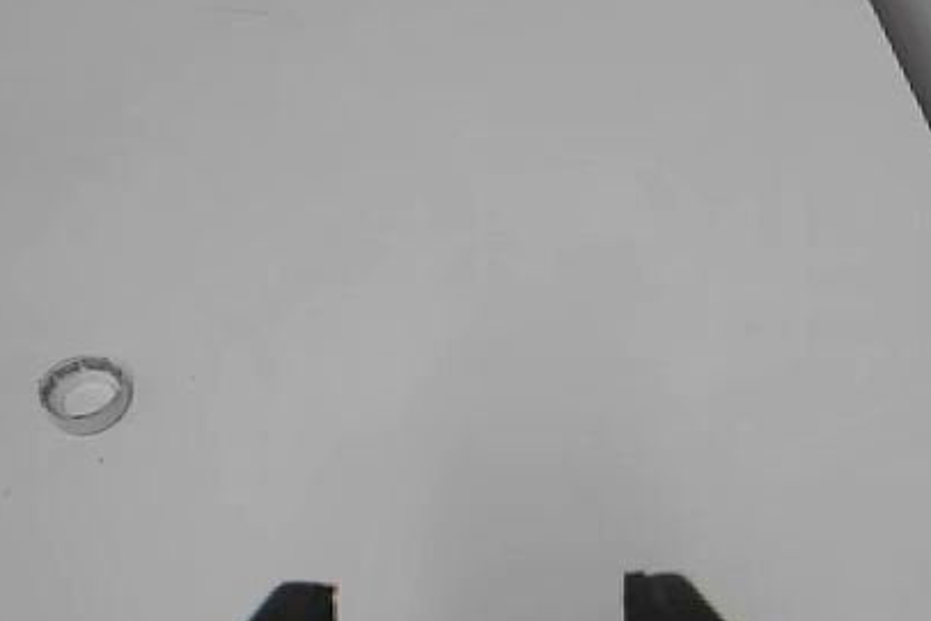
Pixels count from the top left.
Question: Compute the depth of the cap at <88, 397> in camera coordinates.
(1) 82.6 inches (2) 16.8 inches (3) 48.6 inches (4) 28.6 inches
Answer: (2)

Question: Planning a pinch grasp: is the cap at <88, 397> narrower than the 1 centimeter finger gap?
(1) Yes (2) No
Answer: (2)

